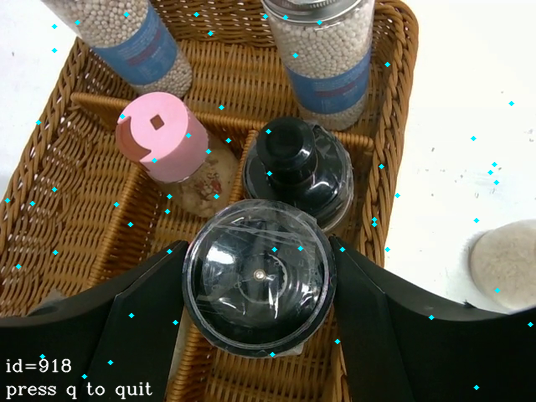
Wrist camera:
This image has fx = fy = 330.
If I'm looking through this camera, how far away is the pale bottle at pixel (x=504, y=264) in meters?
0.223 m
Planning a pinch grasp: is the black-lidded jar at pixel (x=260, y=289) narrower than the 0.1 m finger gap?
Yes
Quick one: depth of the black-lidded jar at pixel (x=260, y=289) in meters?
0.124 m
